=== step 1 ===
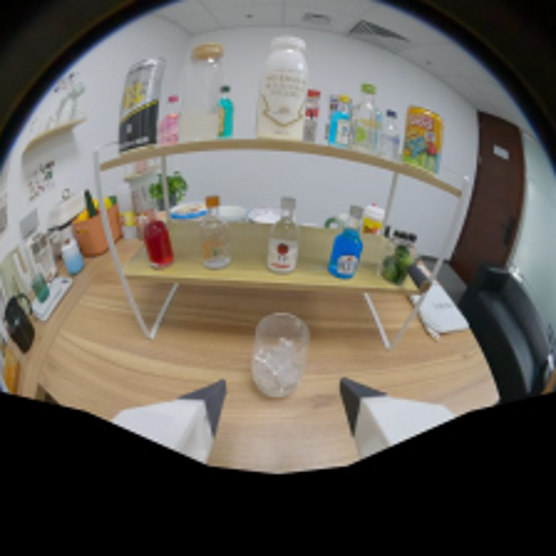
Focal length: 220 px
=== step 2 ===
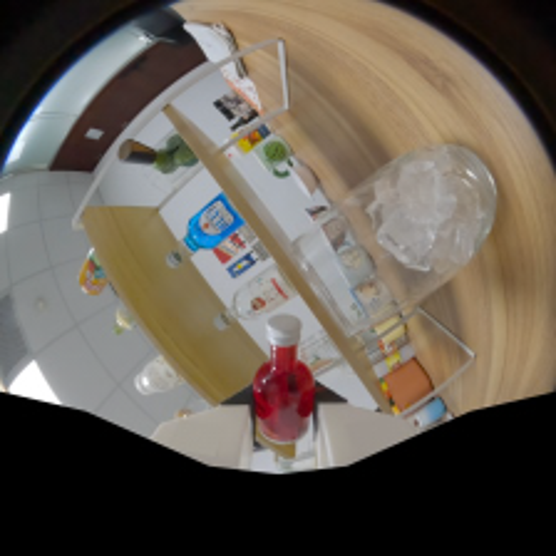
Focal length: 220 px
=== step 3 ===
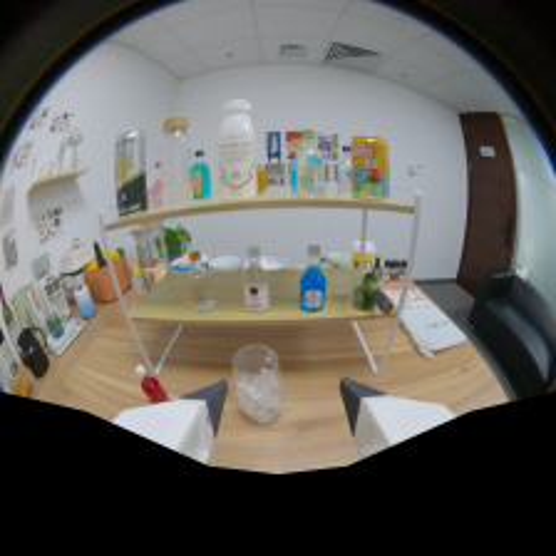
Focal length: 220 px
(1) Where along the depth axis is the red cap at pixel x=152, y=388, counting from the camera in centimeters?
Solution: 29.3 cm
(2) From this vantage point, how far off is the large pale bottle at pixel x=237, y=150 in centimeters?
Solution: 23.3 cm
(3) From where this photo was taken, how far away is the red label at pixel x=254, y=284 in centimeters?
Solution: 31.3 cm
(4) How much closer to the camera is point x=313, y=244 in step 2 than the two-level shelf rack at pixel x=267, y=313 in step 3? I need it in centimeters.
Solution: 23.9 cm
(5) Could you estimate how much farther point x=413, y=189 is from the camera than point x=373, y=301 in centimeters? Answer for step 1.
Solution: 133.7 cm
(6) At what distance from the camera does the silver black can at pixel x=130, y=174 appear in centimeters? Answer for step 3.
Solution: 23.7 cm
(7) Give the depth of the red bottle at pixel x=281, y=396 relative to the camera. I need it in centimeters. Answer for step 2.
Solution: 9.5 cm
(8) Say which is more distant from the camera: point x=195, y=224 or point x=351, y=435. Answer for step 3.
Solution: point x=195, y=224
